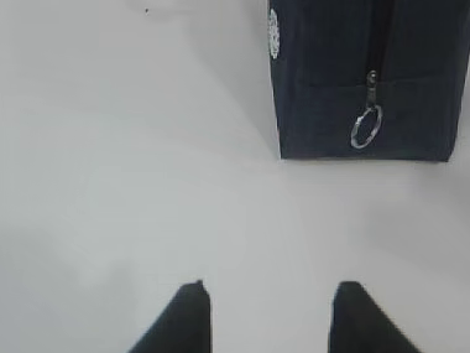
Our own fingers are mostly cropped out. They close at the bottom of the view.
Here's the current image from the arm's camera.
Query: Side offset from my fingertips to the zipped lunch bag at (375,17)?
1) left by 7 cm
2) right by 7 cm
Result: 2
Query: tcp to the zipped lunch bag at (375,17) along the approach axis, how far
1) 28 cm
2) 13 cm
3) 6 cm
Result: 1
